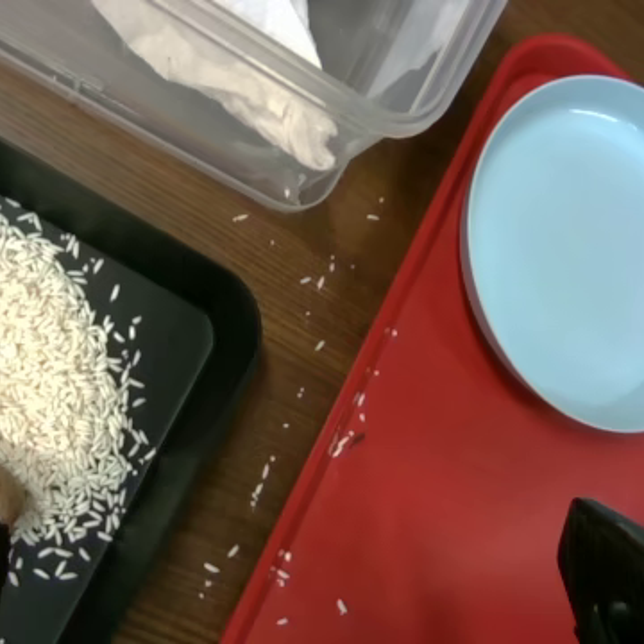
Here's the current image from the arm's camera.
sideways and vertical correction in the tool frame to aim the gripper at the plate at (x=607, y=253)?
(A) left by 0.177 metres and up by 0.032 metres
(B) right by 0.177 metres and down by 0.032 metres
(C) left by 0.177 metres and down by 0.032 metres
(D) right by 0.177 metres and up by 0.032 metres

(B)

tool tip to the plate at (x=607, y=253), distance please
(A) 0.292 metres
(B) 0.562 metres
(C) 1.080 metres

(A)

